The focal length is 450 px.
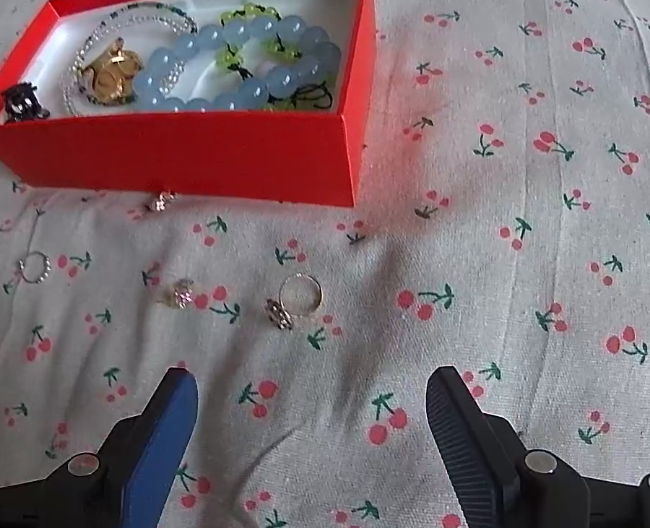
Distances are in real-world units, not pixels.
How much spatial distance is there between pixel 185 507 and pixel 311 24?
0.19 m

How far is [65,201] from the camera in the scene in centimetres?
19.3

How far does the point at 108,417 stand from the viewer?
154mm

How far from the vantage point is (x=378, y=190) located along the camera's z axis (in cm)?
17.2

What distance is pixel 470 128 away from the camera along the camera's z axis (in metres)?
0.17

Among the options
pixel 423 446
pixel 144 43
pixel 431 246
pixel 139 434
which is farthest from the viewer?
pixel 144 43

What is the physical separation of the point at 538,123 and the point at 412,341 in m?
0.11

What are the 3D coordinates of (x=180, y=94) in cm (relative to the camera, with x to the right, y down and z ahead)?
(-5.9, -6.9, 16.4)

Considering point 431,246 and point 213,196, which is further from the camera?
point 213,196

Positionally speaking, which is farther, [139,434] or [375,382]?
[375,382]

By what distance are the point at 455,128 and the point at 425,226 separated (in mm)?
49

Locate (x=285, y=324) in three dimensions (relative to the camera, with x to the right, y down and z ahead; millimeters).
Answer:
(-14, 22, 159)

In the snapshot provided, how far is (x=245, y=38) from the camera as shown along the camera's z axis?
0.530ft

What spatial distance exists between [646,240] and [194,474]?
0.20 m

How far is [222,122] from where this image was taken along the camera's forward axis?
0.437ft

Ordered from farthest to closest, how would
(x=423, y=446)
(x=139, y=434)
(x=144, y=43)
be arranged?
(x=144, y=43), (x=423, y=446), (x=139, y=434)

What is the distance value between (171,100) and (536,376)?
0.545 ft

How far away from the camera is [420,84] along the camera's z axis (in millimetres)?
188

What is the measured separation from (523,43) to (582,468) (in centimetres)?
19.2

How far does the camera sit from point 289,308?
6.32 inches

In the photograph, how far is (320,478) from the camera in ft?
0.44

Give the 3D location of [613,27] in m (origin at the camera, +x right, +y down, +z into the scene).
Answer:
(0.160, -0.129, 0.181)

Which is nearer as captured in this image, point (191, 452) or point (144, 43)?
point (191, 452)
